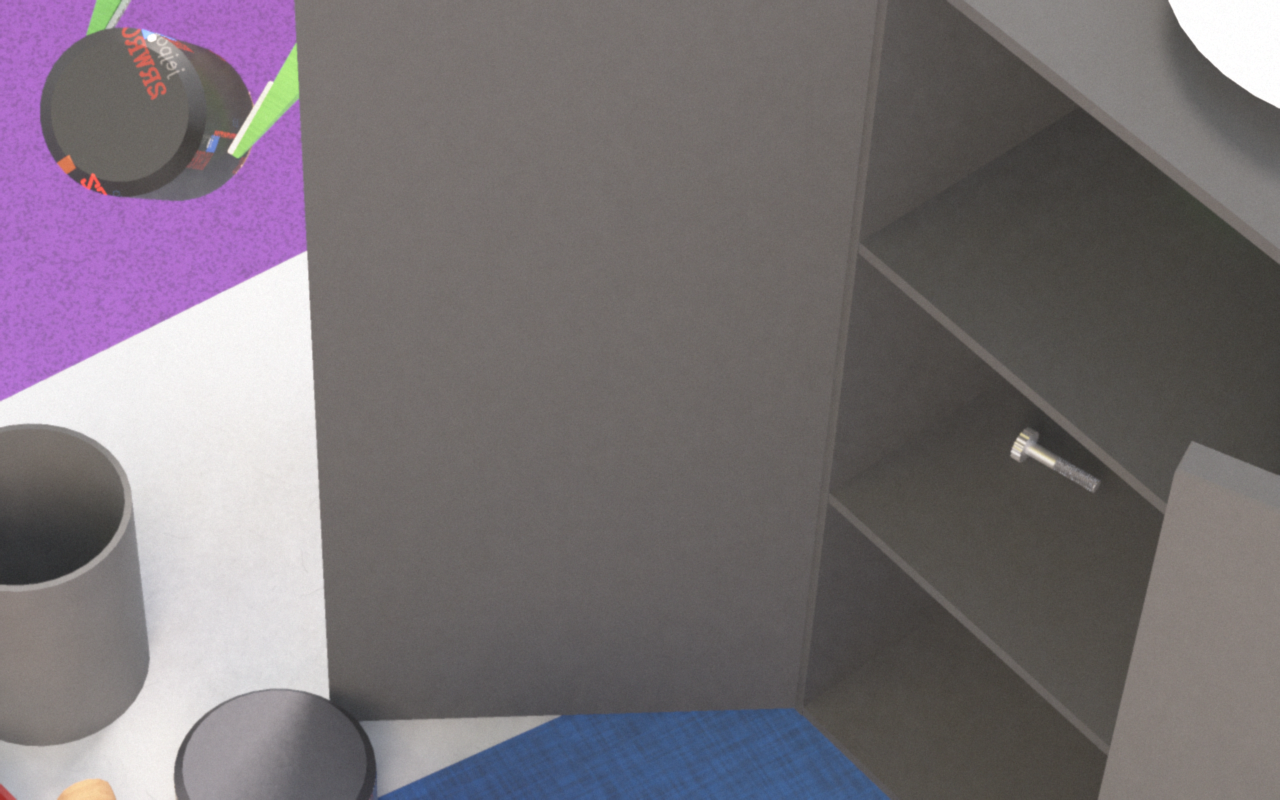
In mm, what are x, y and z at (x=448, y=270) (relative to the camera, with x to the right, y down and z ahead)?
(-72, -49, 1354)

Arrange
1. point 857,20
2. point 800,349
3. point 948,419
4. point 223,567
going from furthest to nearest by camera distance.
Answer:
point 223,567, point 948,419, point 800,349, point 857,20

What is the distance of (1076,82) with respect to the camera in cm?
120.0

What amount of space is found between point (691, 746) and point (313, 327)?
0.999ft

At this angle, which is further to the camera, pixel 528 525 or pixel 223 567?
pixel 223 567

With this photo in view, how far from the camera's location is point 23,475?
1.556m

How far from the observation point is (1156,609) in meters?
1.143

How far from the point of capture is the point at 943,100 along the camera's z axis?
1330mm

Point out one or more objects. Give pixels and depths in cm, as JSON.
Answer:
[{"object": "jar", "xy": [144, 115], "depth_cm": 144.7}]

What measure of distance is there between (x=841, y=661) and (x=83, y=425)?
0.375m

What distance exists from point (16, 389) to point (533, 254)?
1.525 m

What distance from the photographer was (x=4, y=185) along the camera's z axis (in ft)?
9.675

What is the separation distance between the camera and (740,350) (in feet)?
4.592

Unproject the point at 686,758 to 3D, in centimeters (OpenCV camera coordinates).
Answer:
(2.0, 15.6, 156.8)

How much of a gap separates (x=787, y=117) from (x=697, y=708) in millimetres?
365

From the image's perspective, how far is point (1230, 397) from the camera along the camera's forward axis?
1311 mm

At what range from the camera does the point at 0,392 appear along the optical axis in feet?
9.205
